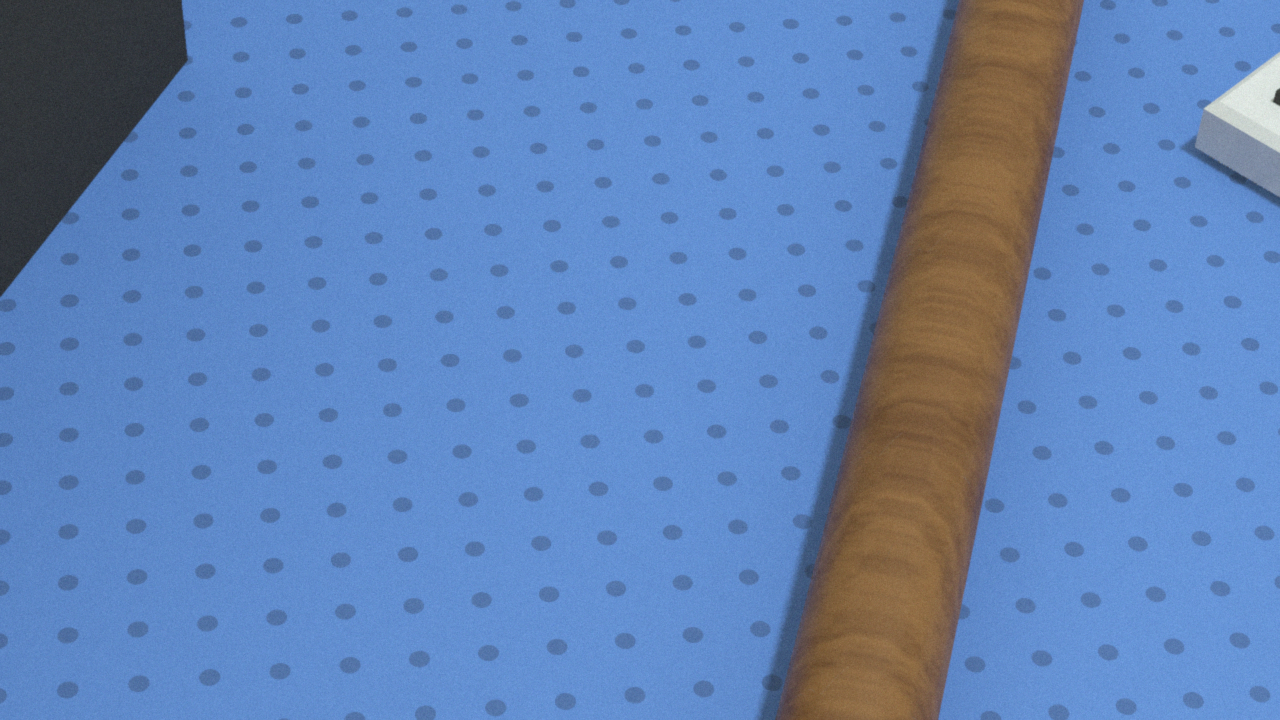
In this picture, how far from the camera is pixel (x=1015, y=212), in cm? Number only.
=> 50.7
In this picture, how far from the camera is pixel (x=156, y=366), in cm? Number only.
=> 50.2
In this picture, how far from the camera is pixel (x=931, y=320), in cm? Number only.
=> 48.2
